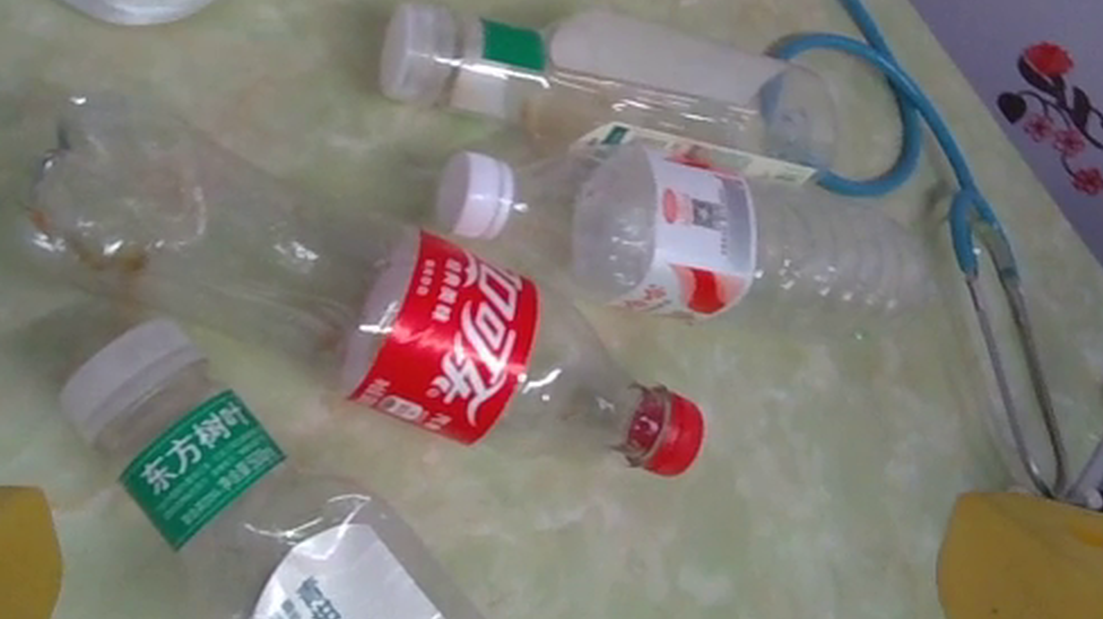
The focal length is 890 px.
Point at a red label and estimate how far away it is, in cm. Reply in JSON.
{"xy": [448, 371], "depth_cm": 27.8}
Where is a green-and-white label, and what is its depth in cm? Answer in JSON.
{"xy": [218, 450], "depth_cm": 24.8}
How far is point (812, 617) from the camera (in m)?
0.368
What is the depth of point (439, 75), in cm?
34.9
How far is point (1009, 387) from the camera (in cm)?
48.9
